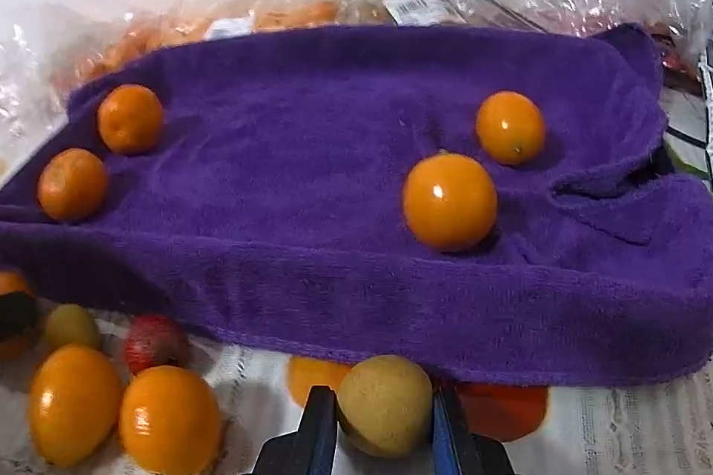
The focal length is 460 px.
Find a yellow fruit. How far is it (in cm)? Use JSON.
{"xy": [386, 403], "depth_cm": 10.9}
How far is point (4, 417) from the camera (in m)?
0.14
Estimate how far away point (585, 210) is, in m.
0.16
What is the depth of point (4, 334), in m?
0.13
